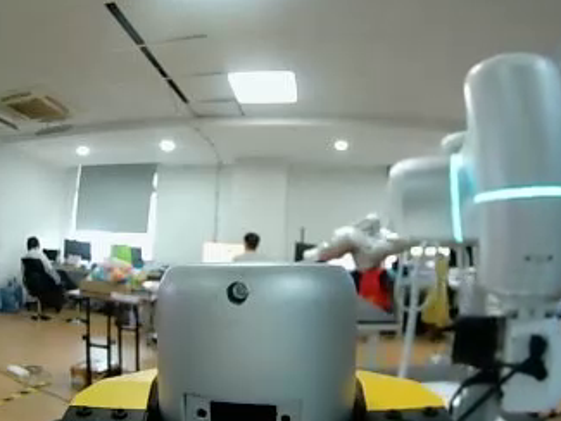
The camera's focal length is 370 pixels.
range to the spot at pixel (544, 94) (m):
0.21
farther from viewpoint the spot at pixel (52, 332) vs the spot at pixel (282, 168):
spot at pixel (282, 168)
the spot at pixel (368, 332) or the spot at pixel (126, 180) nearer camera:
spot at pixel (368, 332)
